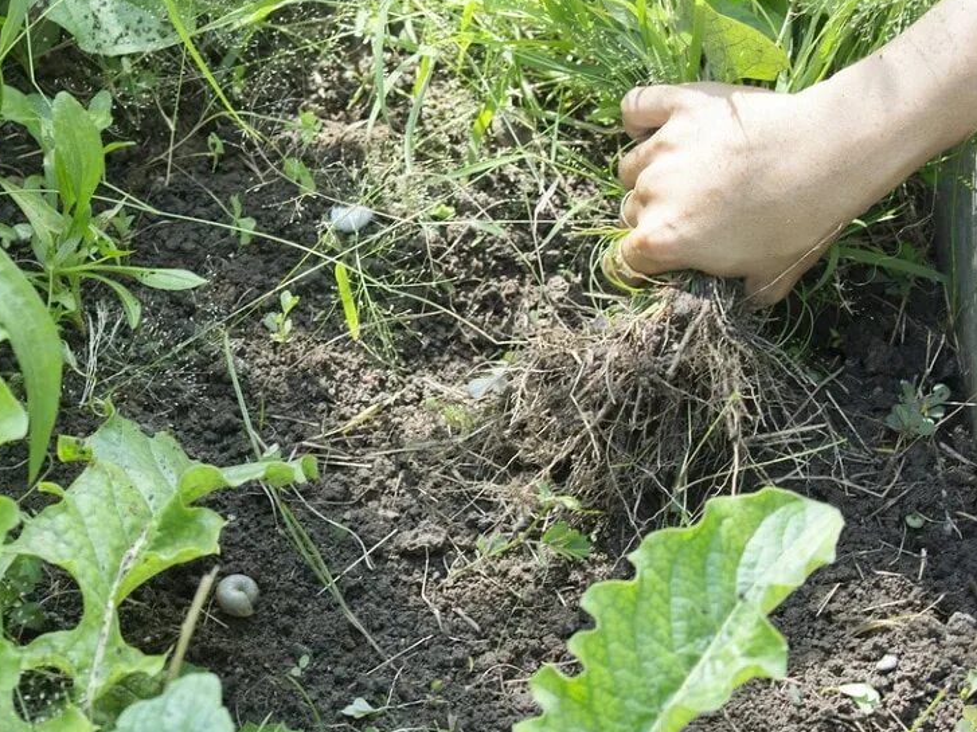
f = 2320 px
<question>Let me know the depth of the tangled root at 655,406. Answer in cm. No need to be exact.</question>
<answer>91</answer>
